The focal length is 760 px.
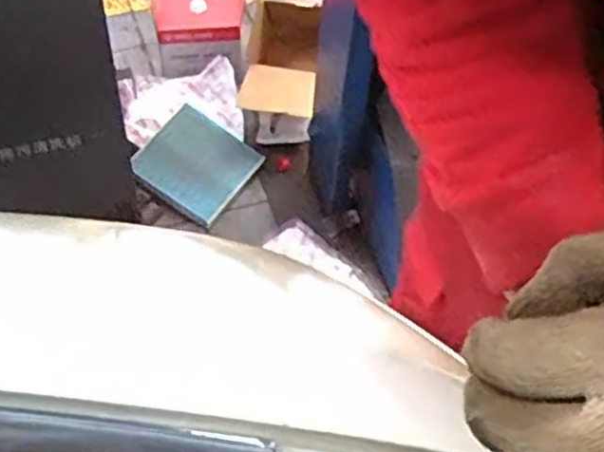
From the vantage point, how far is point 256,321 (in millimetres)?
613

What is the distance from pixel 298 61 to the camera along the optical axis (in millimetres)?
1805

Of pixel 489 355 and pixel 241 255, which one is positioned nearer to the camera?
pixel 489 355

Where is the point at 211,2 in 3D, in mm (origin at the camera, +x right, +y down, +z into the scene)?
(-217, -540, 1784)

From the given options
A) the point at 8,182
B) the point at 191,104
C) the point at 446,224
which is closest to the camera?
the point at 446,224

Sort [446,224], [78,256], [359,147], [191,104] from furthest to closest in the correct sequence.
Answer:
[191,104]
[359,147]
[446,224]
[78,256]

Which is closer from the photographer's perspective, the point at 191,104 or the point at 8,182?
the point at 8,182

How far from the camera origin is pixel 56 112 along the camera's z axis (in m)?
1.317

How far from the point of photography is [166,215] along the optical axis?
1613 mm

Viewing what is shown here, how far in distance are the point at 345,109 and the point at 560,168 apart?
1.000 metres

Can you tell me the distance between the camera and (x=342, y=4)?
1334 mm

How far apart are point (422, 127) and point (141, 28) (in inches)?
69.45

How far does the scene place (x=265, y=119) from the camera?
1.730 m

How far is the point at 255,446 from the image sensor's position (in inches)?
16.15

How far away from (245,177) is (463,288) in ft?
3.465

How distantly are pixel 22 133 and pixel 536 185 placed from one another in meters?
1.119

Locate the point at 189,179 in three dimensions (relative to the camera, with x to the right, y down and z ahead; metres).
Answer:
(-0.247, -0.101, 1.641)

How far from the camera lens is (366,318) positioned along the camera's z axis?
2.054 ft

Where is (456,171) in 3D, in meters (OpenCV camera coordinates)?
(0.077, -0.028, 0.395)

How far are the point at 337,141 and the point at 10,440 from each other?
1.108 meters

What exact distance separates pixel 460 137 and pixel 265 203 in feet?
4.253

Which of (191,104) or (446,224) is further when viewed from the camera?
(191,104)

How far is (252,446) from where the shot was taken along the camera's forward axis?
40.9cm
